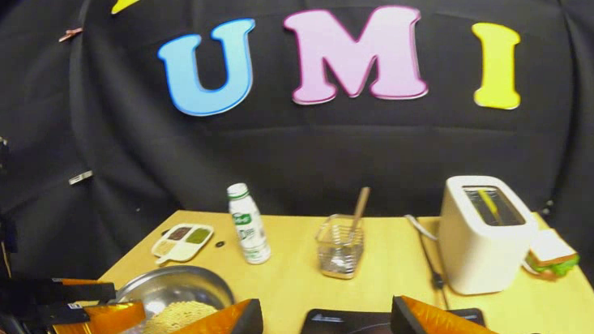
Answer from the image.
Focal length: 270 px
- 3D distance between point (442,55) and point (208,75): 27.4 inches
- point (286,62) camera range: 27.4 inches
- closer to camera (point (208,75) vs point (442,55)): point (442,55)
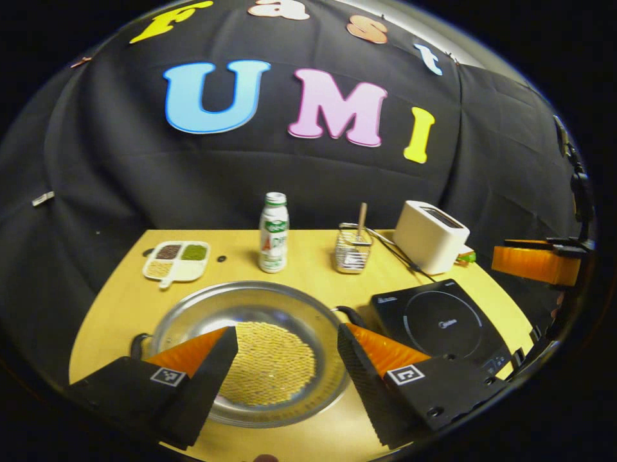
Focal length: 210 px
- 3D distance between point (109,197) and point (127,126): 10.8 inches
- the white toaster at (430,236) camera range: 19.2 inches
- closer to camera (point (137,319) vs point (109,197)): point (137,319)
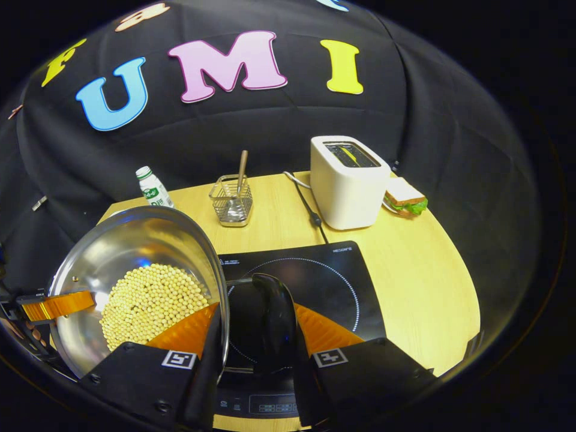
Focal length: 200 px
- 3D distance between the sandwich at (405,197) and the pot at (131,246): 22.4 inches
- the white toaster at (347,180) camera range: 13.1 inches
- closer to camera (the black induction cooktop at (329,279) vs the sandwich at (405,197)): the black induction cooktop
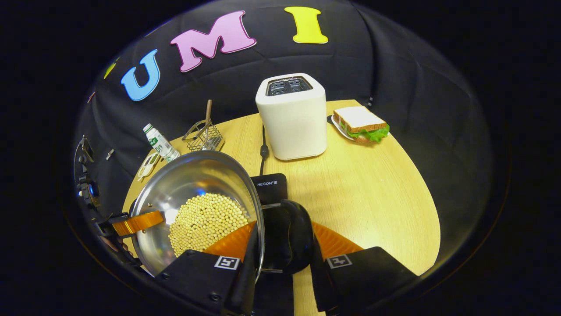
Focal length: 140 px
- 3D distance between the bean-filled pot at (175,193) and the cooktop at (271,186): 7.6 inches
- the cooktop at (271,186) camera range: 8.9 inches
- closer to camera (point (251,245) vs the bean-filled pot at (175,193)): point (251,245)
